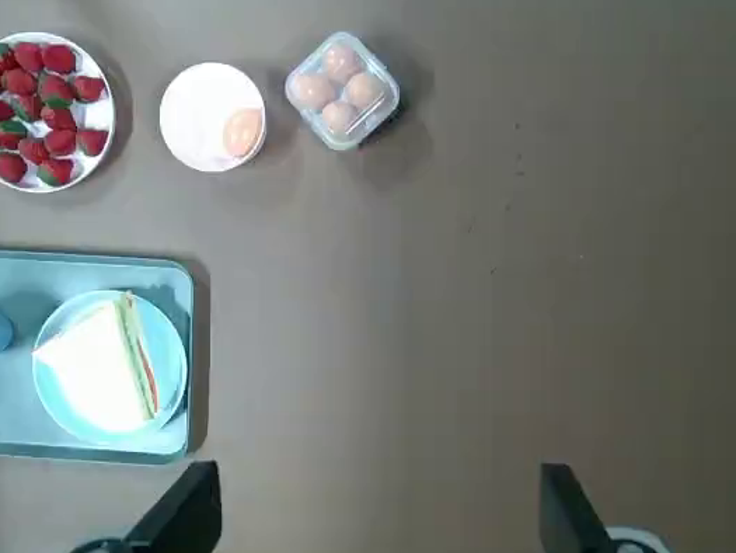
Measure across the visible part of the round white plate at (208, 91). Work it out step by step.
True span ≈ 12.0 cm
Opposite edges: (213, 62), (213, 171)
Span in pixels = 171 − 62 = 109 px
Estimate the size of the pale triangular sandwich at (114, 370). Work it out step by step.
True span ≈ 13.5 cm
Opposite edges: (80, 320), (149, 419)
Span in pixels = √((149 − 80)² + (419 − 320)²) = 121 px
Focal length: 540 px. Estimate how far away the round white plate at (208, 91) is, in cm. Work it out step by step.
Distance = focal length × true span / span in pixels = 540 × 12.0 / 109 = 59.4 cm
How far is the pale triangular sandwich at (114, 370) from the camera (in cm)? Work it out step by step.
Distance = focal length × true span / span in pixels = 540 × 13.5 / 121 = 60.2 cm
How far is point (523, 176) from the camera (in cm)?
62.8
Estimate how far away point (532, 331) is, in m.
0.638
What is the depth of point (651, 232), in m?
0.627
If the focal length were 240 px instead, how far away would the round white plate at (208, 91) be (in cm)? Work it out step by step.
Distance = focal length × true span / span in pixels = 240 × 12.0 / 109 = 26.4 cm
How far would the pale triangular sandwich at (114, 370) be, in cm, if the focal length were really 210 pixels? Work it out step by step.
Distance = focal length × true span / span in pixels = 210 × 13.5 / 121 = 23.4 cm
